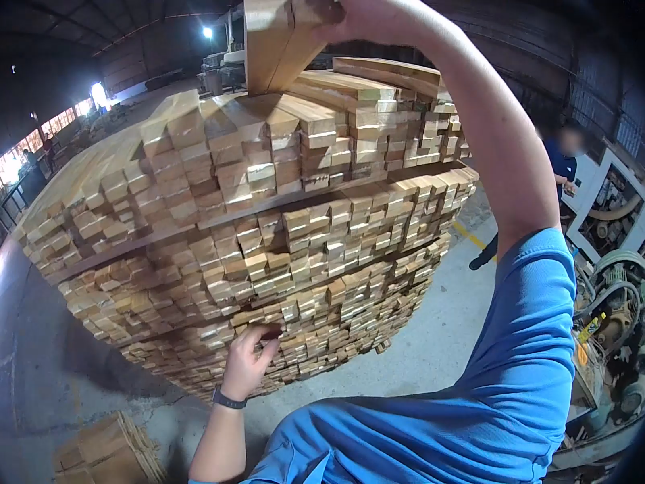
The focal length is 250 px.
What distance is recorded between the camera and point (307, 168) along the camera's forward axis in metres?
0.440

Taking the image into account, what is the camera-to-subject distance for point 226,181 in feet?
1.287

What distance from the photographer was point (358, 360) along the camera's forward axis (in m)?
1.558

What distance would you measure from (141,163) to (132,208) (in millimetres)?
89

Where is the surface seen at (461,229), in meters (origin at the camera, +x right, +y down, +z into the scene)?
(1.613, -0.161, 2.558)

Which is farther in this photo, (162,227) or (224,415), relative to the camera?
(162,227)

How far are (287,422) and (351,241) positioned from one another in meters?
0.457

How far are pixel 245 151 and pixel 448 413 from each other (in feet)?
1.484

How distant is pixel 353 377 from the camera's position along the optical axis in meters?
1.461

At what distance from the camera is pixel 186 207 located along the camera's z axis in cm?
38.6

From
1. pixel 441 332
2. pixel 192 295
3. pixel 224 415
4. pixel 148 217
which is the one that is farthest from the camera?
pixel 441 332

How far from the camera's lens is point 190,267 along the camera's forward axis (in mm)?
507

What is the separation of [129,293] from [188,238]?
8.91 inches

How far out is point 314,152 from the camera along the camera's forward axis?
1.378 ft

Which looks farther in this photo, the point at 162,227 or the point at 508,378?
the point at 162,227

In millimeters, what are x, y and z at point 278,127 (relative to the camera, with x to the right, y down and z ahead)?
(-67, -187, 367)

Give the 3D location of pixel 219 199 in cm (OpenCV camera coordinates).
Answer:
(-18.1, -7.7, 40.9)

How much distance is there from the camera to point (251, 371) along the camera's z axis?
34.6 centimetres

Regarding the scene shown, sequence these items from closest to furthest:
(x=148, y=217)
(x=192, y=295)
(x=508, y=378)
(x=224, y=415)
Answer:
(x=508, y=378) → (x=224, y=415) → (x=148, y=217) → (x=192, y=295)

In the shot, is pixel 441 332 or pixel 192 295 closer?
pixel 192 295

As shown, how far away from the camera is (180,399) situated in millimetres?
1285

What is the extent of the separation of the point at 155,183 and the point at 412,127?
543 millimetres

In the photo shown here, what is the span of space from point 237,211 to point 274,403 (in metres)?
1.388
